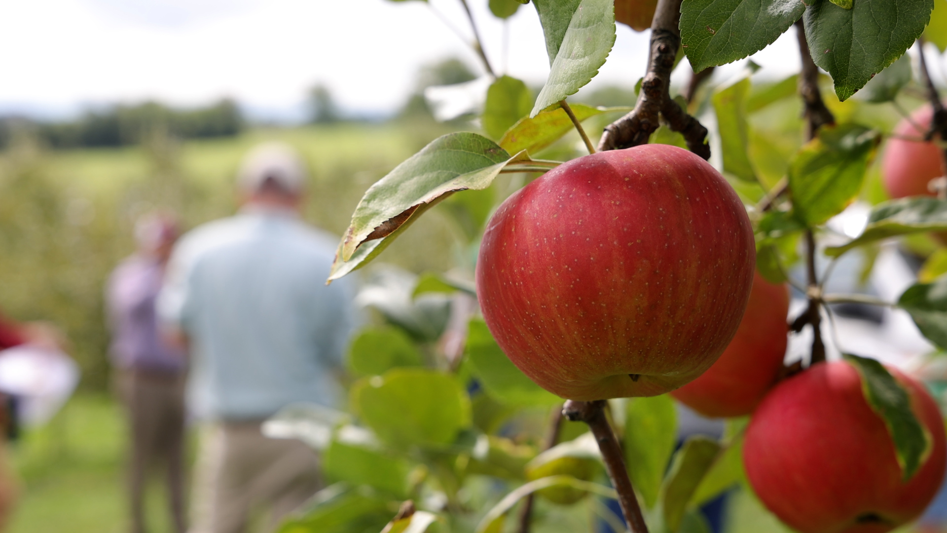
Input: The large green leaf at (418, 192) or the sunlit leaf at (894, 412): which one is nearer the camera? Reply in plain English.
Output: Comparing the large green leaf at (418, 192) and the sunlit leaf at (894, 412), the smaller distance from the camera belongs to the large green leaf.
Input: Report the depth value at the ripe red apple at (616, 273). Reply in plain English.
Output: The ripe red apple at (616, 273) lies at roughly 27.5 centimeters from the camera.
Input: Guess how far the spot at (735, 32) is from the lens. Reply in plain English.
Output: The z-distance from the camera to the spot at (735, 32) is 28.3 centimeters.
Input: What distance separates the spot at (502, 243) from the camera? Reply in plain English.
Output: The depth at the spot at (502, 243) is 29.4 centimeters.
